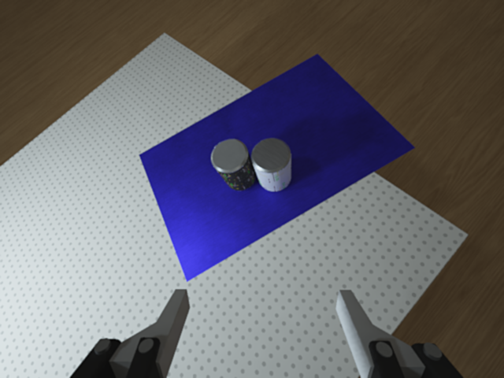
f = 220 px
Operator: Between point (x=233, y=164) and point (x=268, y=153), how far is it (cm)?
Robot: 6.9
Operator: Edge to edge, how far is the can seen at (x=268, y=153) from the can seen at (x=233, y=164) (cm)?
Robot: 0.6
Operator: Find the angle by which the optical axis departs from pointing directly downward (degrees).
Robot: 22
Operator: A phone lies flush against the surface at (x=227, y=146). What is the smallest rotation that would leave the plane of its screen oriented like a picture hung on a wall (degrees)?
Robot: 90
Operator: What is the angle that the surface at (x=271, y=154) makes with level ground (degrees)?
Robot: 0
